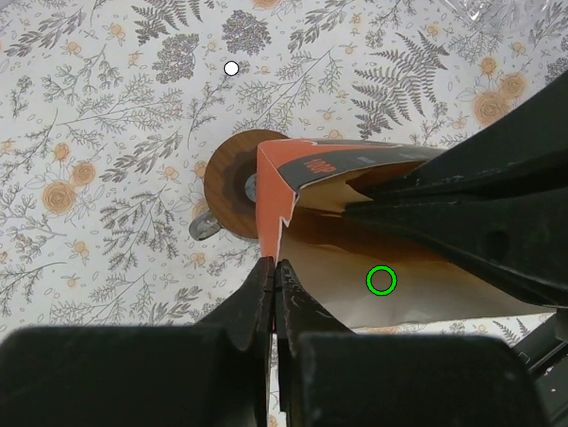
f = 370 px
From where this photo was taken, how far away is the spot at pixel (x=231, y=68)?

17.8 inches

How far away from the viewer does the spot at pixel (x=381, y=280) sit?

6.7 inches

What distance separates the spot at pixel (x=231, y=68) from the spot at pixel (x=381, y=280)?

14.5 inches

